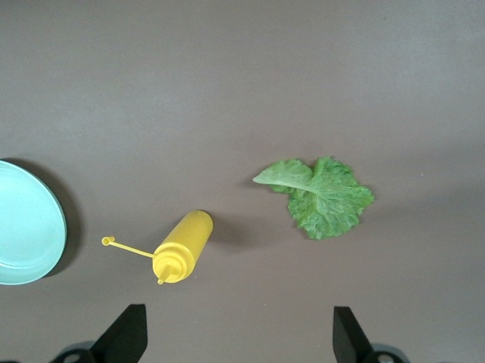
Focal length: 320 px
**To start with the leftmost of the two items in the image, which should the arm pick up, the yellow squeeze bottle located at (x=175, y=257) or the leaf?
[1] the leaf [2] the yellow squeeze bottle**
2

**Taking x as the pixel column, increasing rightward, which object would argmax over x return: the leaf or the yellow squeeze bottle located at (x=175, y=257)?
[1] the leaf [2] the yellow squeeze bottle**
1

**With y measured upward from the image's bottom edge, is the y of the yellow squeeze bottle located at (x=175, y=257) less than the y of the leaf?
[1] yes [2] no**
1

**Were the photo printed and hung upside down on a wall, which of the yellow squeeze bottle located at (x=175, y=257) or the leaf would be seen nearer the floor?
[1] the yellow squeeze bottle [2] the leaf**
2

